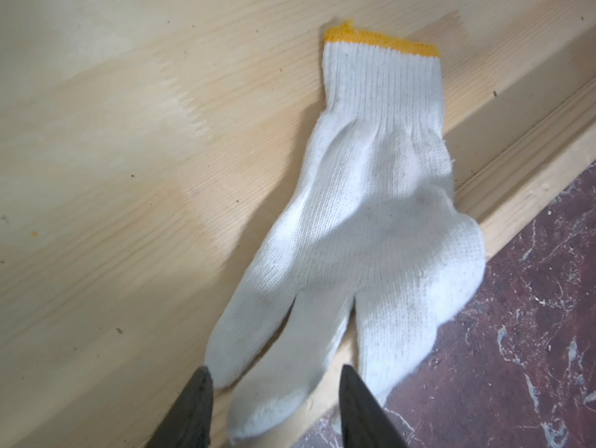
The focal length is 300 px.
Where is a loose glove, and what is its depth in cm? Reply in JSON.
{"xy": [370, 201], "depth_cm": 15.9}
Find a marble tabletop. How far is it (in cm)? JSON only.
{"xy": [587, 312], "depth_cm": 21.4}
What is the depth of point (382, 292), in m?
0.118
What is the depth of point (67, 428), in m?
0.129
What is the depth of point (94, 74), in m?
0.142
